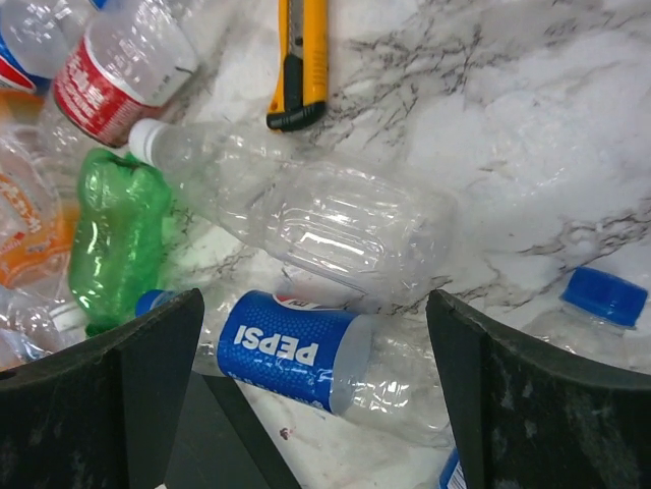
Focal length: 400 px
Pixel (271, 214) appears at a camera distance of 27.6 cm.
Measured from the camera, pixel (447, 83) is 22.1 cm away.
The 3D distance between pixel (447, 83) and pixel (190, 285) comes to 23.3 cm.
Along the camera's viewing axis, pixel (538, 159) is 20.8 cm out.
